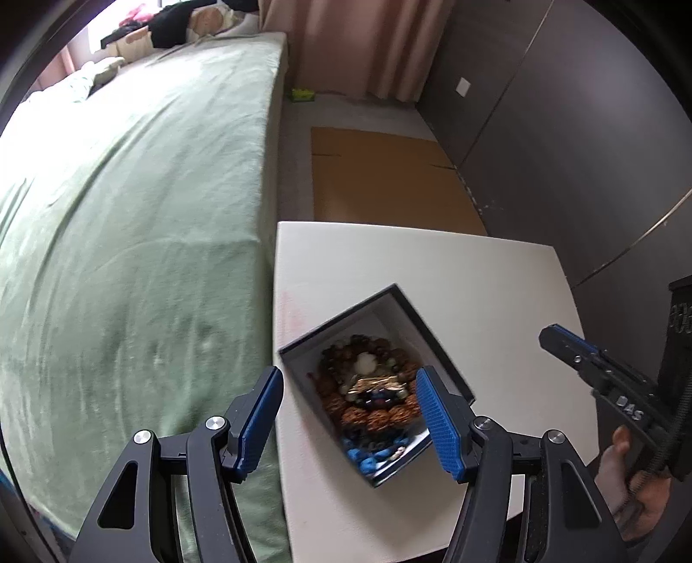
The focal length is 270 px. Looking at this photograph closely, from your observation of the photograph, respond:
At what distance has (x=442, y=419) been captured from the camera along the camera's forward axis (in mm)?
81

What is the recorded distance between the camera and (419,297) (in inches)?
10.66

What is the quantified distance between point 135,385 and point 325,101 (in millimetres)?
1547

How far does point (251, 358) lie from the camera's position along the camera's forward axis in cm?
22.2

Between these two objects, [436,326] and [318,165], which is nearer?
[436,326]

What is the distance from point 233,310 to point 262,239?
95mm

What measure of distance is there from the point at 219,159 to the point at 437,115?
1.31 m

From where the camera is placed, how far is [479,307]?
0.28 m

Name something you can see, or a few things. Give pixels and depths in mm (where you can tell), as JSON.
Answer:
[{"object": "green bed", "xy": [130, 217], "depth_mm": 249}, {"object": "black jewelry box", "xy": [434, 344], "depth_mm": 195}, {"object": "white table", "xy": [433, 269], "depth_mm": 289}, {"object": "flat cardboard sheet", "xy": [389, 173], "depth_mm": 987}, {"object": "dark wall", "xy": [584, 130]}, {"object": "gold brooch", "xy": [374, 386], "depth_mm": 196}]

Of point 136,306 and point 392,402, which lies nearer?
point 392,402

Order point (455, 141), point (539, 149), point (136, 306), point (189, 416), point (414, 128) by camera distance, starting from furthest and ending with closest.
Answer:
point (414, 128) → point (455, 141) → point (539, 149) → point (136, 306) → point (189, 416)

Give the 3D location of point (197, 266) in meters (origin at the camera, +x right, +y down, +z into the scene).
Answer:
(-0.154, -0.035, 0.240)

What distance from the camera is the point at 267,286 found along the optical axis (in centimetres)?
27.1

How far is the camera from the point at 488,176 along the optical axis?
882 millimetres

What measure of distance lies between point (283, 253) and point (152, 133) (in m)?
0.41

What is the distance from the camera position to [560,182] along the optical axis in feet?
1.82

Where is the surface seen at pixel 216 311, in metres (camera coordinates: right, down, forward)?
(-0.123, 0.010, 0.228)

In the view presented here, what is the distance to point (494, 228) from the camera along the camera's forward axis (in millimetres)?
901
